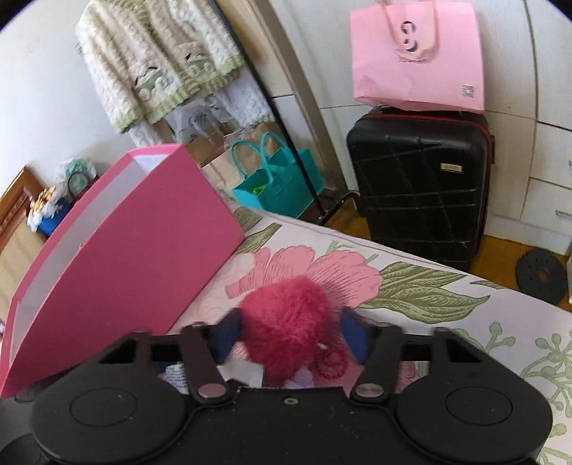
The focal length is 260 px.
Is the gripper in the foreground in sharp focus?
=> No, it's blurry.
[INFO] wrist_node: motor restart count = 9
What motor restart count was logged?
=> The logged motor restart count was 9.
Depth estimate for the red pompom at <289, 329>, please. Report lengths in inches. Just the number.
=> 4.9
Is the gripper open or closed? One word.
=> Open
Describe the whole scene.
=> A black gripper is over a pale surface with a floral pattern, with a fuzzy red ball near its jaws. A large pink box-like object is on the left, and a teal bag is further back. Behind them are a black suitcase with a pink bag on top and some hanging patterned fabric.
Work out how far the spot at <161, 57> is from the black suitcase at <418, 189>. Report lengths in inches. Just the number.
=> 36.0
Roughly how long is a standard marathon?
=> About 42 kilometres.
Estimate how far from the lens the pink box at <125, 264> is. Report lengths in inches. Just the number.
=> 6.7
